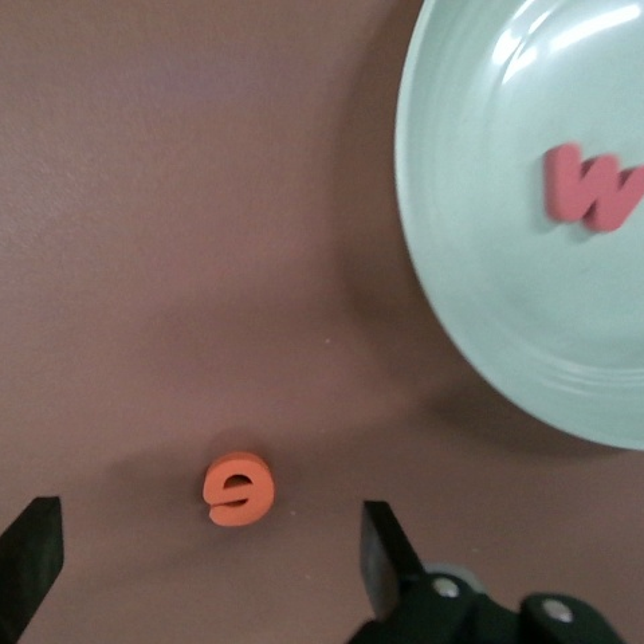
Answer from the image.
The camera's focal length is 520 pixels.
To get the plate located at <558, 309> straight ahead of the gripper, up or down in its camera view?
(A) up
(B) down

A

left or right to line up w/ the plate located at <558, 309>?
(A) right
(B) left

A

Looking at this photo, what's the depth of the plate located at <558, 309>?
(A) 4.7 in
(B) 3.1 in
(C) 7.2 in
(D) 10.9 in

C

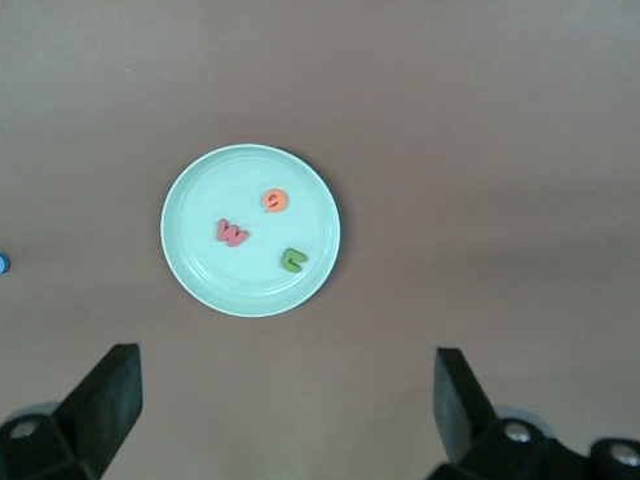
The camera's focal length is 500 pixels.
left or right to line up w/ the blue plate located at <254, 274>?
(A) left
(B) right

A

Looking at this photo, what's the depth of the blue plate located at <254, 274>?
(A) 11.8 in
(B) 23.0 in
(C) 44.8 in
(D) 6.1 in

B

